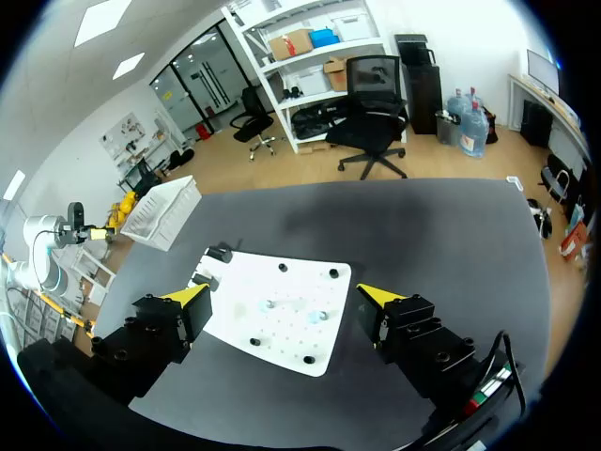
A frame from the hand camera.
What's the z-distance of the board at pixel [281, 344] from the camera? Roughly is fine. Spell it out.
twenty-two centimetres
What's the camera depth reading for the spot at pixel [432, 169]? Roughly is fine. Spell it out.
one hundred twenty-two centimetres
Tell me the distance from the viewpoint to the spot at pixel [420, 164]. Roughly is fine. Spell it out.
one hundred thirty centimetres
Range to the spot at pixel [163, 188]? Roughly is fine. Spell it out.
sixty-eight centimetres
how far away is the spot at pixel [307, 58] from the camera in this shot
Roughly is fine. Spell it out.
one hundred fifty-five centimetres
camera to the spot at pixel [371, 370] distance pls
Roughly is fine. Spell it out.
seventeen centimetres
